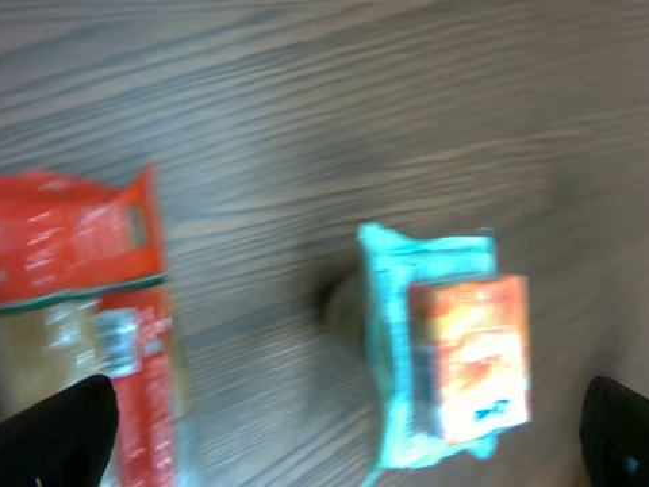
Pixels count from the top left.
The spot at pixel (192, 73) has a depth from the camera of 27.7cm.
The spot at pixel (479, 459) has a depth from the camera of 37.2cm.
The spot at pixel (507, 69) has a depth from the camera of 37.7cm.
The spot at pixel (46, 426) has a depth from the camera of 7.5cm.
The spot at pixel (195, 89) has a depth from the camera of 27.8cm.
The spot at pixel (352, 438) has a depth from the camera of 32.4cm.
